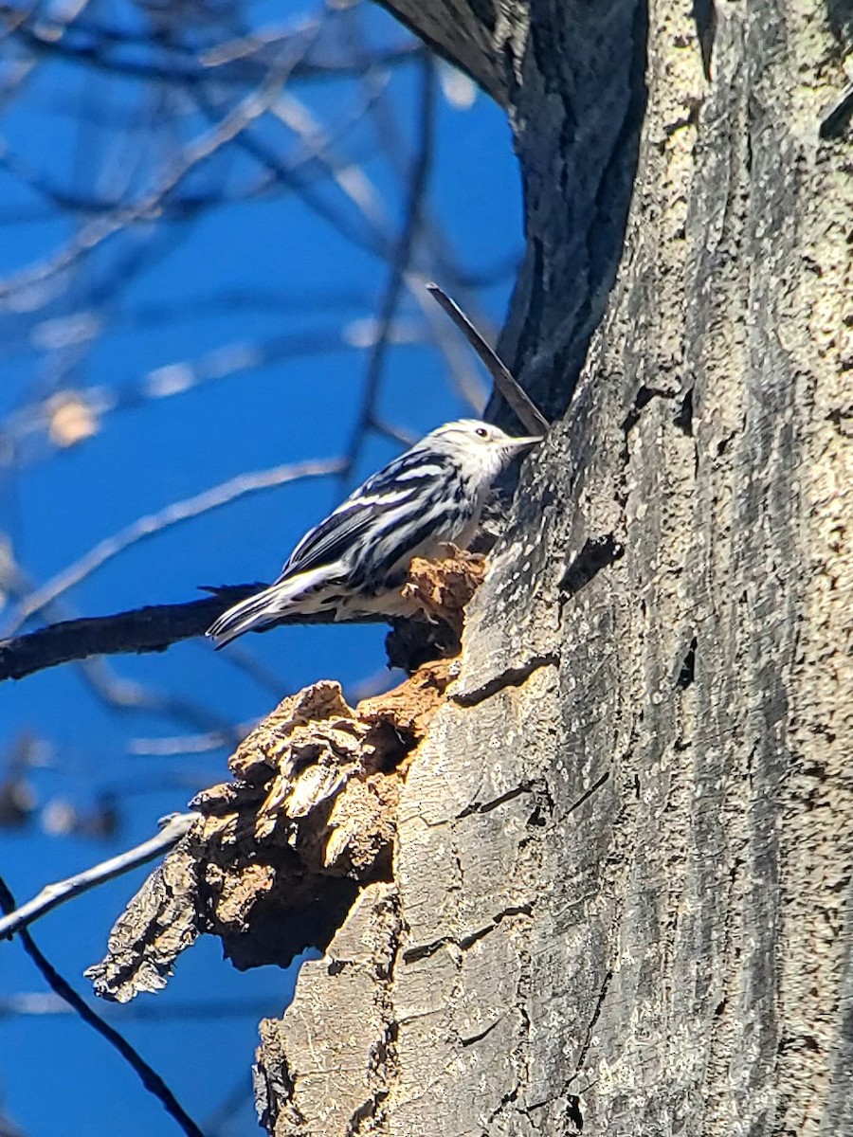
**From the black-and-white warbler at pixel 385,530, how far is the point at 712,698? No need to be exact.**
About 35 cm

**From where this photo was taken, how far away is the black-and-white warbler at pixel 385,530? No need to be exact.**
About 79 cm

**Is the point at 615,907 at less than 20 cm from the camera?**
No

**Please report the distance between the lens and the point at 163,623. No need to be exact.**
About 67 cm

